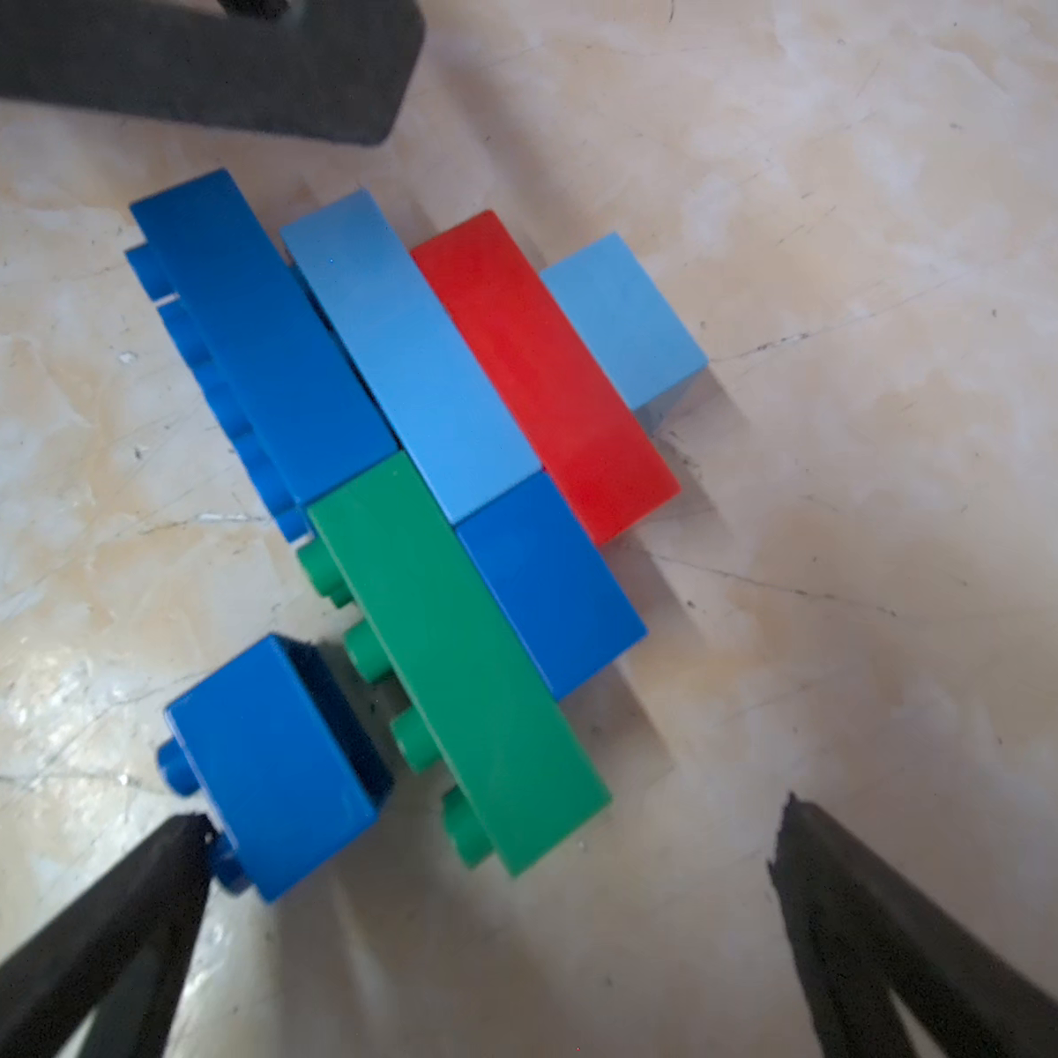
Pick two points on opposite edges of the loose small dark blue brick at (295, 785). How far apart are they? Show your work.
Physical size ≈ 3.3 cm
Edge pixels: (213, 675), (343, 849)
Size in pixels = √((343 − 213)² + (849 − 675)²) = 217 px
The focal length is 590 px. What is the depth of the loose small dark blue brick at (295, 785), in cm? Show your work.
Depth = focal length × physical size ÷ size in pixels = 590 × 3.3 ÷ 217 = 9.0 cm
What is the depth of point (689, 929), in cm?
11.7
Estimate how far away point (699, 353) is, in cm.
11.8
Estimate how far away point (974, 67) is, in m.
0.18
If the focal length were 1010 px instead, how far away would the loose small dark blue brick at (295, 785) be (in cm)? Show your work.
Depth = focal length × physical size ÷ size in pixels = 1010 × 3.3 ÷ 217 = 15.4 cm
